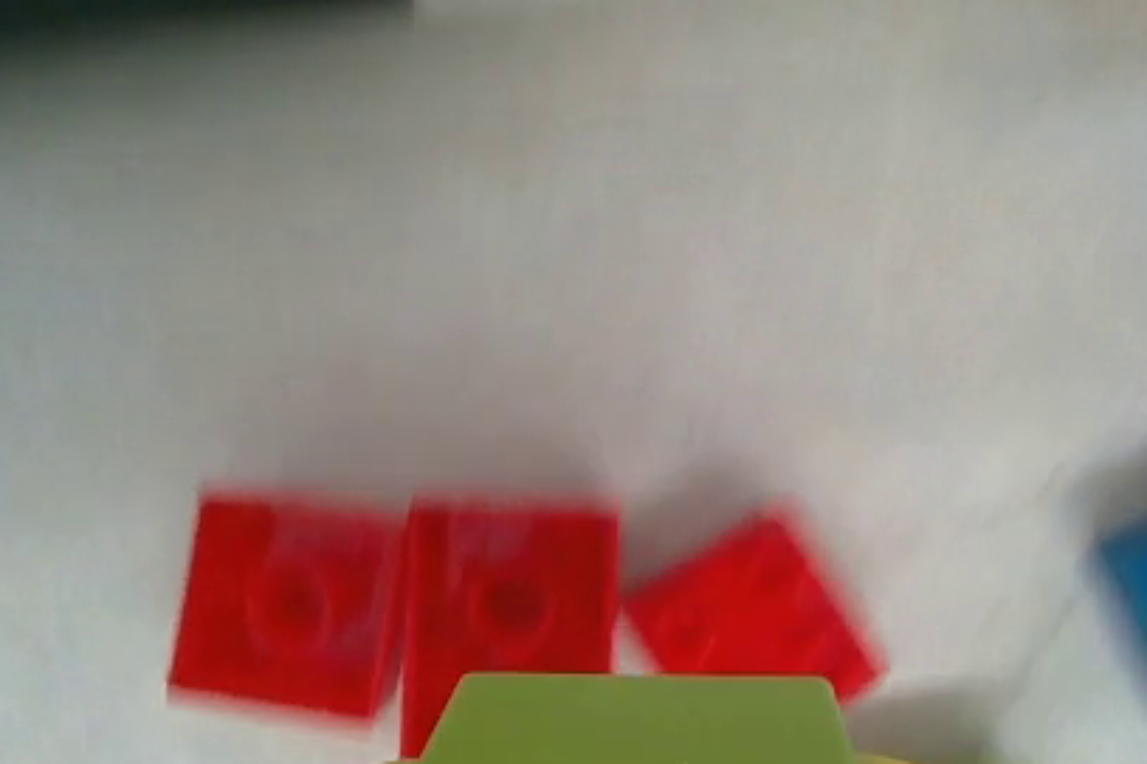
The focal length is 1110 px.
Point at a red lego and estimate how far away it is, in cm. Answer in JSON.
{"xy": [508, 582], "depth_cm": 16.9}
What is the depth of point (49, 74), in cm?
19.2
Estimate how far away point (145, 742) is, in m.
0.187
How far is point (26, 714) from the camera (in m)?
0.187
